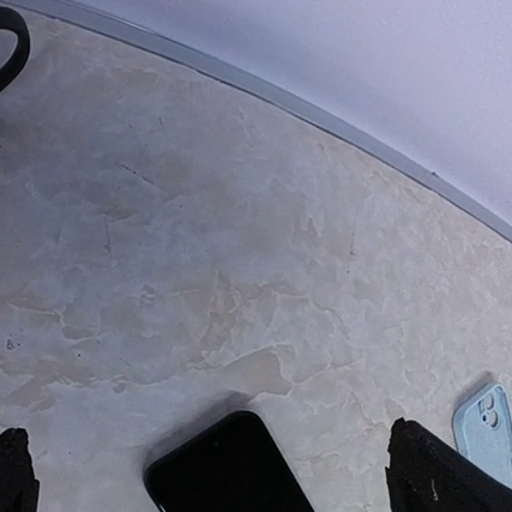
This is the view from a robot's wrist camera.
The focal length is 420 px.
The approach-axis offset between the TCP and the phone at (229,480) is 6.0 cm.
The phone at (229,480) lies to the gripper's right.
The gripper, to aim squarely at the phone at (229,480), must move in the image down.
